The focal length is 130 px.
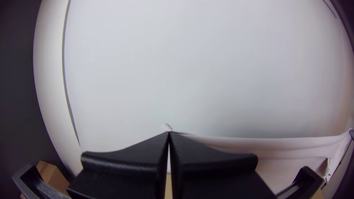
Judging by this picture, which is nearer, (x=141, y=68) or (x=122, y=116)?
(x=141, y=68)

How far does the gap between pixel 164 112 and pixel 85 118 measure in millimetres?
301

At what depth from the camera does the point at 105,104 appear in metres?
0.313

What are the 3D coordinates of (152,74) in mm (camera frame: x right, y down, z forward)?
(-31, -52, 245)

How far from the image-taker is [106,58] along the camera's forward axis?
272 mm

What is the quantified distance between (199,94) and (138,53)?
5.75 inches

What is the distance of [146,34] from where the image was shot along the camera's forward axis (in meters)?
0.226

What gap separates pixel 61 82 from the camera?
0.377 meters

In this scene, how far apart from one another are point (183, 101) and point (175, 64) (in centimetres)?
7.0

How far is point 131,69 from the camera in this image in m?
0.258

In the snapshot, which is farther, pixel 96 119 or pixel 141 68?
pixel 96 119

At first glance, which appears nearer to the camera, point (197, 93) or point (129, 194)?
point (129, 194)

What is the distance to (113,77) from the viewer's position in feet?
0.916

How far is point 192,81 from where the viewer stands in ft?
0.734

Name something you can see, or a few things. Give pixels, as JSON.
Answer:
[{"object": "shirt", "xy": [291, 147]}]

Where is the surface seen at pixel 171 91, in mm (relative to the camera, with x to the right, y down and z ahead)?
(4, -18, 243)

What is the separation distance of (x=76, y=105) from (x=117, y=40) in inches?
11.60

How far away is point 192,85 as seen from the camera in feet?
0.742
